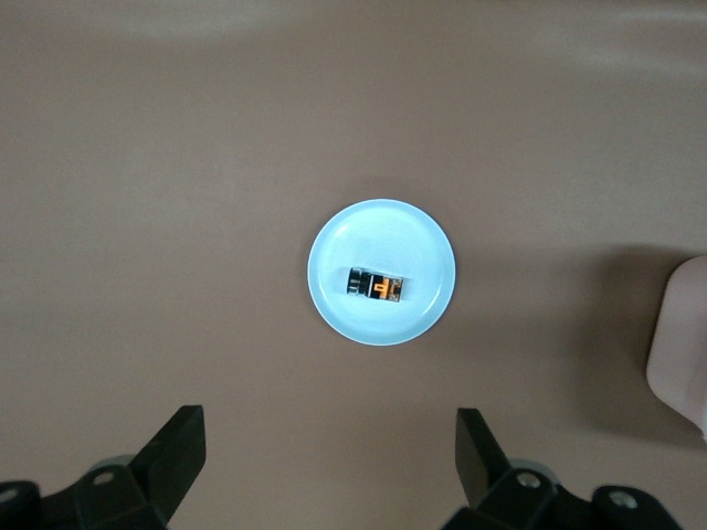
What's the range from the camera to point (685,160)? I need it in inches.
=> 21.1 in.
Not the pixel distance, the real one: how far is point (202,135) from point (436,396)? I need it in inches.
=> 18.1 in.
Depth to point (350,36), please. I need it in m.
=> 0.531 m.
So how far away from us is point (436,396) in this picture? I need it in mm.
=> 572 mm.
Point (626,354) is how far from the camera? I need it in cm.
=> 56.1 cm.
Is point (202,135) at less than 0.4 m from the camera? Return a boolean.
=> False
